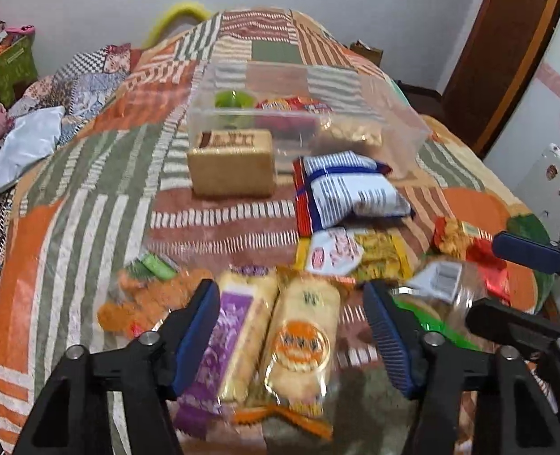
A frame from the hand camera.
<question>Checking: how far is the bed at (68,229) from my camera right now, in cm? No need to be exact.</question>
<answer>20</answer>
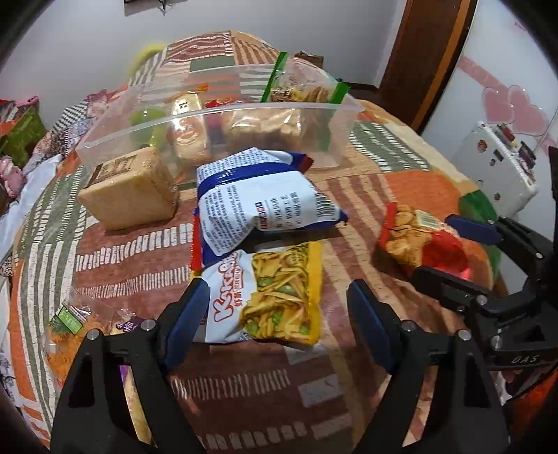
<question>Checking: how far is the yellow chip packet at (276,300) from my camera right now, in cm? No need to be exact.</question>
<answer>10</answer>
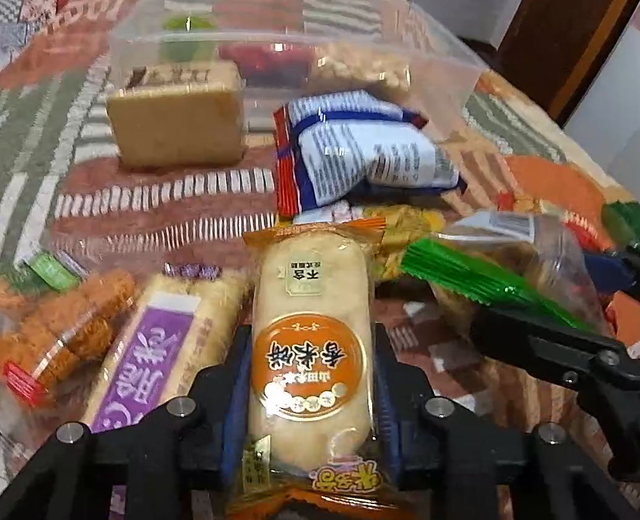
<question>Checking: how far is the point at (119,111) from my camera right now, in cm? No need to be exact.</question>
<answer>17</answer>
